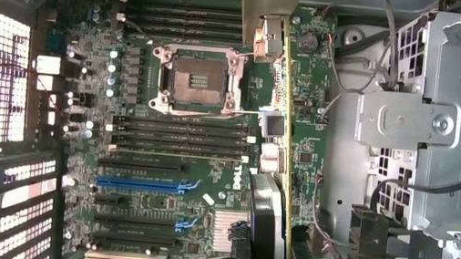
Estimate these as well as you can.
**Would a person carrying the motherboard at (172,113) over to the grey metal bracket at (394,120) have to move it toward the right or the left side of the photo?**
right

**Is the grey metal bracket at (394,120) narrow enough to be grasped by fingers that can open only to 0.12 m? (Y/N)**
Y

